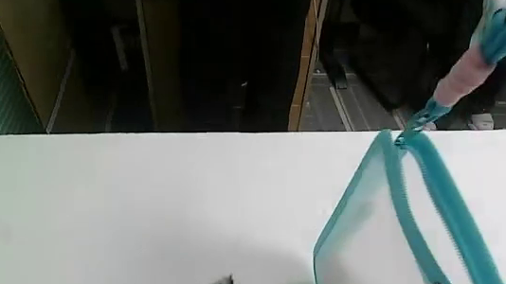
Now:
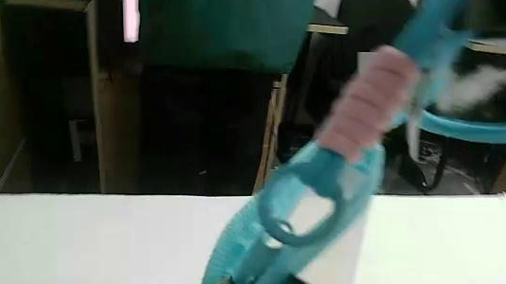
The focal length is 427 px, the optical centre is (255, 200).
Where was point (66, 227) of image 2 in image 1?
[137, 165]
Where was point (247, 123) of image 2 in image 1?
[289, 39]
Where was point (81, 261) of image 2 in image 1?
[153, 196]
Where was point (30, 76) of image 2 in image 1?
out of view
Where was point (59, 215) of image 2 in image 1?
[129, 154]
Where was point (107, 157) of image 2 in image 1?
[154, 73]
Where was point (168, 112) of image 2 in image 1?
[210, 30]
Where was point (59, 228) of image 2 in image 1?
[131, 166]
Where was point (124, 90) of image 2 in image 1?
[167, 5]
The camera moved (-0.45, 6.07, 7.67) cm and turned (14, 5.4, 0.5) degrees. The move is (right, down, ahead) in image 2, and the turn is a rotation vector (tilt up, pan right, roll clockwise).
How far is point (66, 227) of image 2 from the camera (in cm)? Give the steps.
Same point in image 1: (137, 165)
Lens distortion: small
Without the rotation = (137, 165) rotated by (-14, -5.4, -0.5) degrees = (91, 272)
Shift in y = 272 - 227 = 45 px
Pixels from centre = 272 - 200 = 72 px
Depth = (focal length * move down - pixels from centre * move ahead) / shift = (427 * 6.07 - 72 * 7.67) / 45 = (2591.89 - 552.24) / 45 = 2039.65 / 45 = 45.3 cm
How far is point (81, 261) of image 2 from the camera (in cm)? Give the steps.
Same point in image 1: (153, 196)
Lens distortion: small
Without the rotation = (153, 196) rotated by (-14, -5.4, -0.5) degrees = (106, 305)
Shift in y = 305 - 261 = 44 px
Pixels from centre = 305 - 200 = 105 px
Depth = (focal length * move down - pixels from centre * move ahead) / shift = (427 * 6.07 - 105 * 7.67) / 44 = (2591.89 - 805.35) / 44 = 1786.54 / 44 = 40.6 cm
